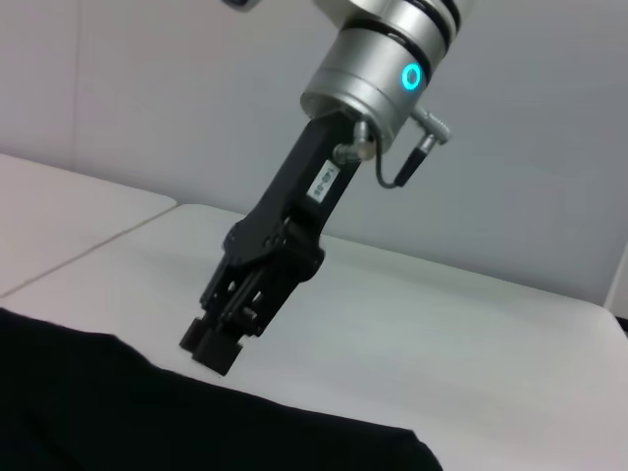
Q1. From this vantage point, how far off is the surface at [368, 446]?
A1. Roughly 39.7 centimetres from the viewpoint.

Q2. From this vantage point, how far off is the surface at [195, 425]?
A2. Roughly 39.0 centimetres from the viewpoint.

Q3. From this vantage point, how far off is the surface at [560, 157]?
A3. Roughly 71.3 centimetres from the viewpoint.

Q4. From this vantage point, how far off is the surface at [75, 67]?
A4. Roughly 80.8 centimetres from the viewpoint.

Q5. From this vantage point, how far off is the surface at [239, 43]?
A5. Roughly 75.0 centimetres from the viewpoint.

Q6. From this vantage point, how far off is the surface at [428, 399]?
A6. Roughly 47.4 centimetres from the viewpoint.

